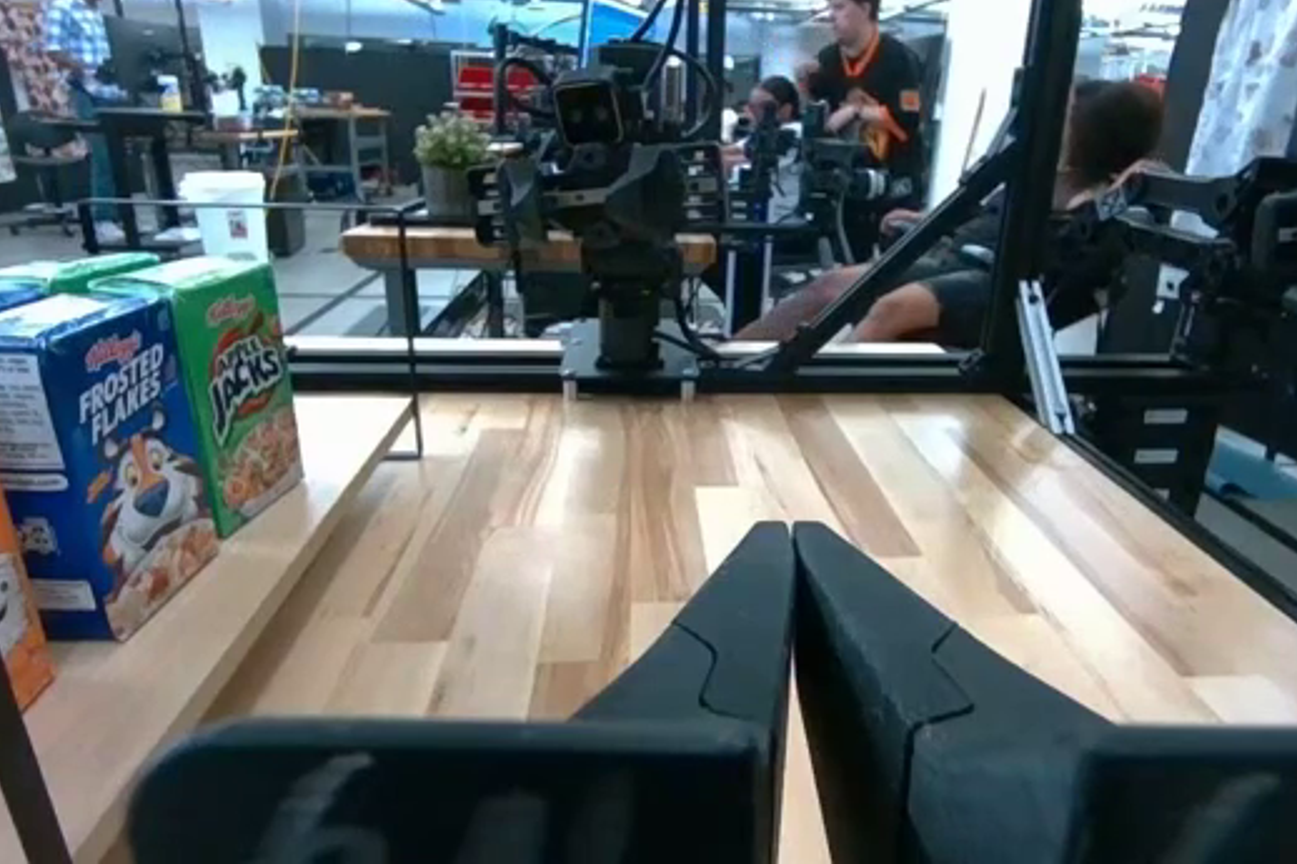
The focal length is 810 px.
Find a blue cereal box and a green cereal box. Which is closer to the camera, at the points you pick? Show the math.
Blue cereal box: pixel (71, 354), depth: about 28.3 cm
Green cereal box: pixel (221, 291), depth: about 37.6 cm
Depths: 28.3 < 37.6
Closer: blue cereal box
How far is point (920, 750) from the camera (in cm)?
5.7
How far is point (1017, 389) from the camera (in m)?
0.80
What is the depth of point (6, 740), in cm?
20.5
